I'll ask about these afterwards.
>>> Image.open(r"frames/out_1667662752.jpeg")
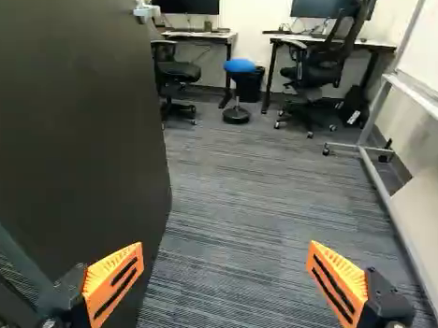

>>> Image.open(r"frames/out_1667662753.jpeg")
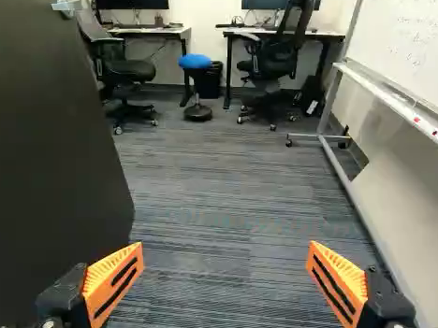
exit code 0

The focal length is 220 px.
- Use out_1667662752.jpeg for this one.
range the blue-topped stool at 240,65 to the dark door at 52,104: 7 feet
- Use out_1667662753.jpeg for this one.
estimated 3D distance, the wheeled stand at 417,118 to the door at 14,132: 4 feet
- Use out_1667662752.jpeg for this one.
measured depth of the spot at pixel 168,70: 7 feet
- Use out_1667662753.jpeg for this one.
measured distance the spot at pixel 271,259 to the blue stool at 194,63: 6 feet
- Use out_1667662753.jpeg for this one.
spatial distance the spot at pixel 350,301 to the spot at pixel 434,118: 4 feet
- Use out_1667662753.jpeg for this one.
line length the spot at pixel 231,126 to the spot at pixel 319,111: 4 feet
